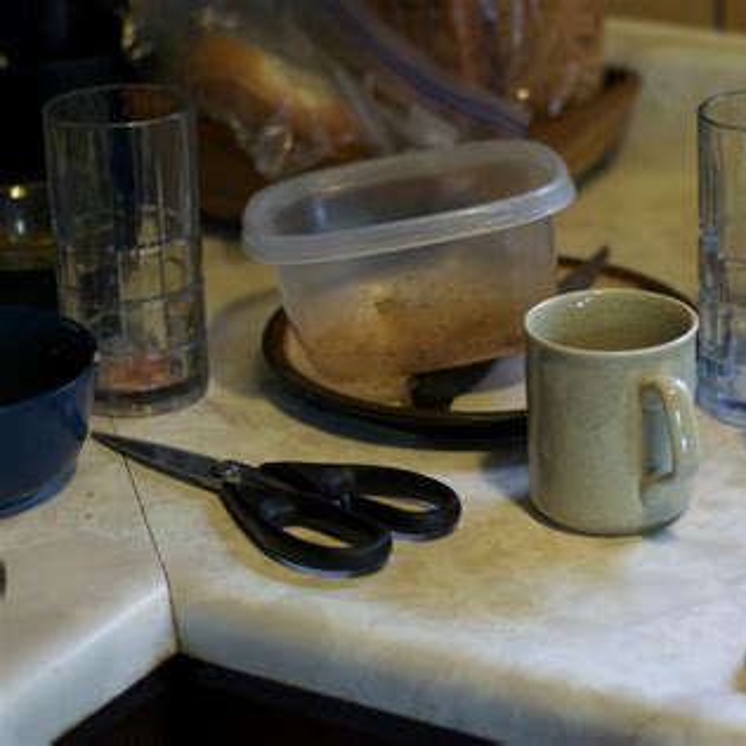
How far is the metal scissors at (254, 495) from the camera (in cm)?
123.2
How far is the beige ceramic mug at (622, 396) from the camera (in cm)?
121.0
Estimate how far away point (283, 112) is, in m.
1.513
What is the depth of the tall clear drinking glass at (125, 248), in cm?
135.5
